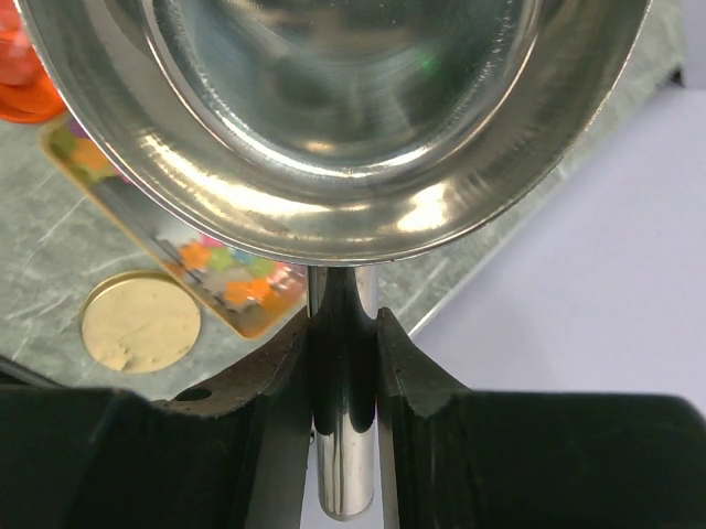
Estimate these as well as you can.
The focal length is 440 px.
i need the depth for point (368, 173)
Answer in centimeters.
11.4cm.
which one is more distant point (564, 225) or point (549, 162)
Point (564, 225).
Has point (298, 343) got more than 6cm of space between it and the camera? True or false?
True.
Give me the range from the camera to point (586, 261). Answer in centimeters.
47.2cm.
